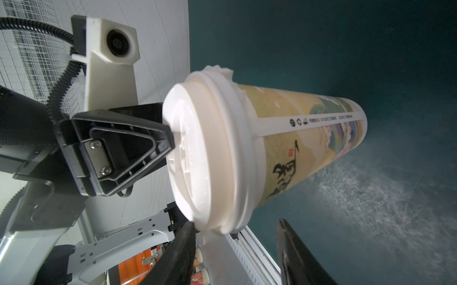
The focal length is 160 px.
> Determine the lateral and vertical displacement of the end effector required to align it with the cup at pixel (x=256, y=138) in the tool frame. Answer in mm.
11 mm to the right and 55 mm up
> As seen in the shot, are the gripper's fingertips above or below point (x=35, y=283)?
above
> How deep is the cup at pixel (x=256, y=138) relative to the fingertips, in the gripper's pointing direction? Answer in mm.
5 mm
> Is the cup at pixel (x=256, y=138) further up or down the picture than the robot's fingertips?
up
